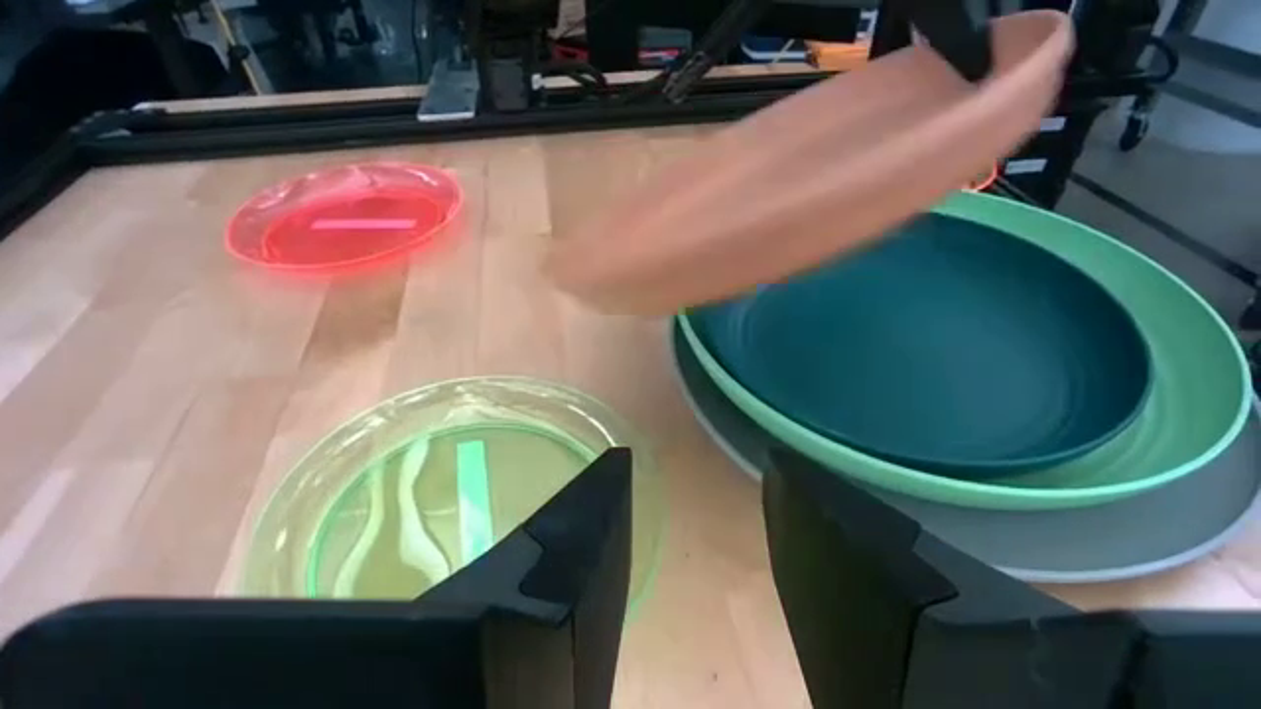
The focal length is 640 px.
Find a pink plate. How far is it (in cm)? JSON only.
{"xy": [347, 209], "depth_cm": 48.3}
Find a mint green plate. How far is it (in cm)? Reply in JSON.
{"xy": [1183, 394], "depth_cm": 27.1}
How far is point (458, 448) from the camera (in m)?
0.30
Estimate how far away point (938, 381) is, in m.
0.31
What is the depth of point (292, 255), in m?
0.43
